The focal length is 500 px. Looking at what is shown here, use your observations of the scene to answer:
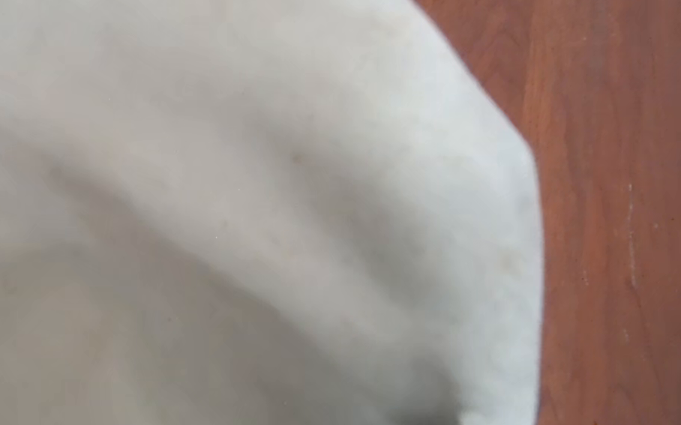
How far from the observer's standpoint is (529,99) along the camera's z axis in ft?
0.93

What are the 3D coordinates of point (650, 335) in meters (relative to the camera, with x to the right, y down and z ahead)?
(0.159, 0.060, 0.339)

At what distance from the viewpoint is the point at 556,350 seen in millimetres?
287

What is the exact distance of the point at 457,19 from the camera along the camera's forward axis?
25.5cm

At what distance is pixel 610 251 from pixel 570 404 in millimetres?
80

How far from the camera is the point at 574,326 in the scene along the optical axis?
29.7 centimetres

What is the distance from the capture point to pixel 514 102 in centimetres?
27.7

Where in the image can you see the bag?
(34,61)

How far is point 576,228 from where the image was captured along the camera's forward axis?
303 millimetres

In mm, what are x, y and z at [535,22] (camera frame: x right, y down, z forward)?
(93, -92, 290)

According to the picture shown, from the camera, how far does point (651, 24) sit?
1.173 feet

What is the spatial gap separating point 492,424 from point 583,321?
205 mm

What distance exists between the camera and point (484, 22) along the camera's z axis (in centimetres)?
26.7
